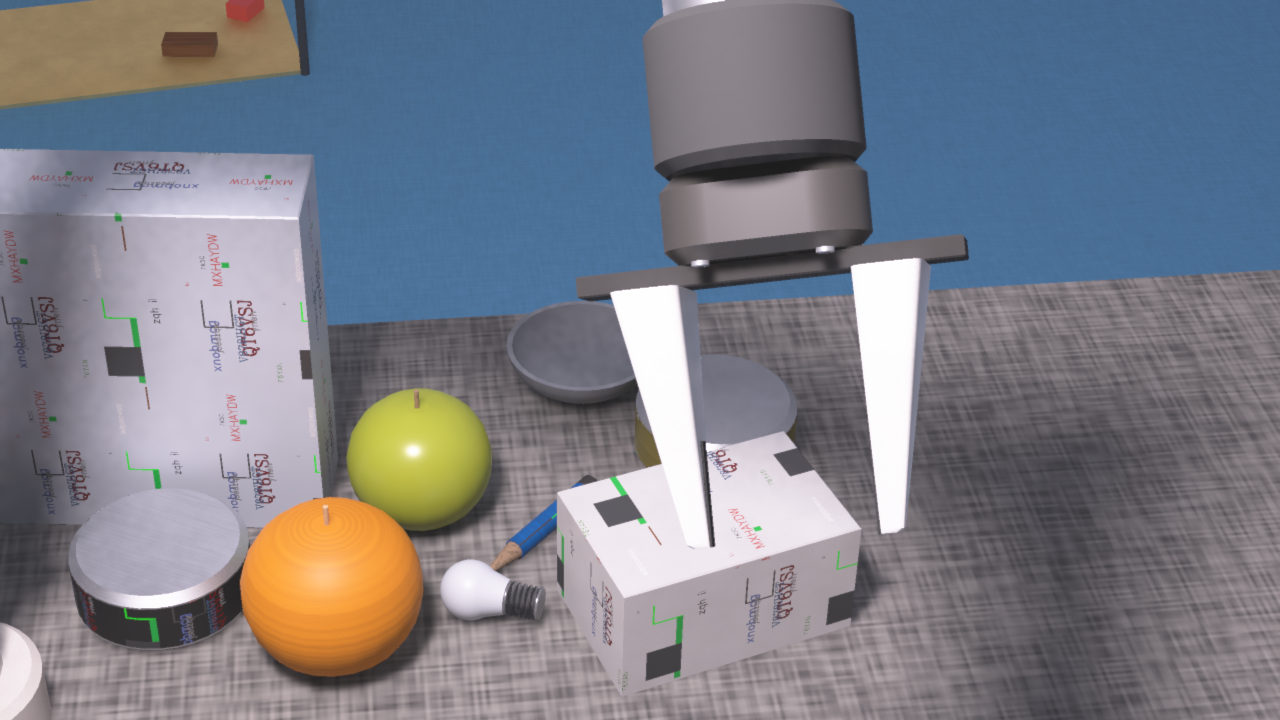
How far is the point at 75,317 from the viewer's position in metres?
0.982

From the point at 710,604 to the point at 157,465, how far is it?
0.288 meters

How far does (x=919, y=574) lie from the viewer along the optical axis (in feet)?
3.431

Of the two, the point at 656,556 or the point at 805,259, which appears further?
the point at 656,556

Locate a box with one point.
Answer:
(706, 594)

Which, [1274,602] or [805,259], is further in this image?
[1274,602]

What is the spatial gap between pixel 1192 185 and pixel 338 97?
1102 mm

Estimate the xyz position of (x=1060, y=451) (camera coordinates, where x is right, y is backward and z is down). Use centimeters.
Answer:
(22.6, -112.6, 4.9)

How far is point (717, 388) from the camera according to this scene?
1106 millimetres

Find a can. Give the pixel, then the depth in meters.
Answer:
[159, 568], 0.985 meters

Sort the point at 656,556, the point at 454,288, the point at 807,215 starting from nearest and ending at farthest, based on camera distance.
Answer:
the point at 807,215, the point at 656,556, the point at 454,288

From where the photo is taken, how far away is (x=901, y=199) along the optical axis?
2.580m

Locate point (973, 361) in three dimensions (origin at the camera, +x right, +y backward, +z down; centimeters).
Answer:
(18.9, -119.0, 0.1)

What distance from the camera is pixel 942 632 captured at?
101.3 cm

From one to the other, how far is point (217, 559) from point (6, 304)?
15.4cm

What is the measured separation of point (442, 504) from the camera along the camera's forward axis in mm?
1029

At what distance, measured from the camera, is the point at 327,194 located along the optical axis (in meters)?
2.557

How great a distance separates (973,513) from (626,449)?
186 mm

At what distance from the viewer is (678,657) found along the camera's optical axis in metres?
0.974
